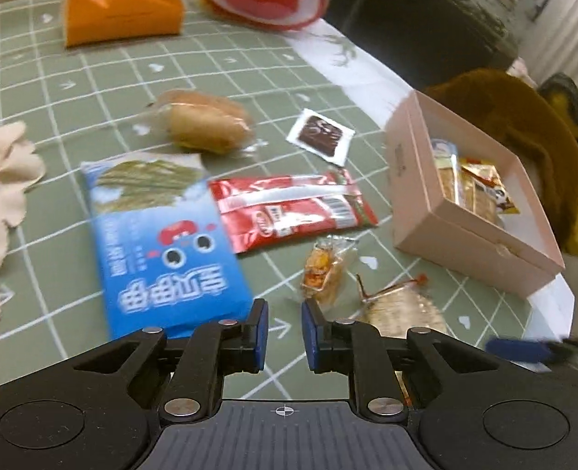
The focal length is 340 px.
The distance between the lens and the small brown sachet at (x=321, y=135) is 13.9 in.
Measured in 3D, the distance from the small brown sachet at (x=321, y=135) to the wrapped bun at (x=206, y=126) is 5.6 in.
Comparing how far the blue packet at (x=162, y=242) and the red packet at (x=291, y=212) are from the camera, the farther is the red packet.
The estimated depth of the brown fur throw at (x=513, y=117) from the camera is 26.5 in.
Comparing the wrapped bun at (x=206, y=126) and the orange tissue pouch at (x=121, y=6), the smaller distance from the camera belongs to the wrapped bun.
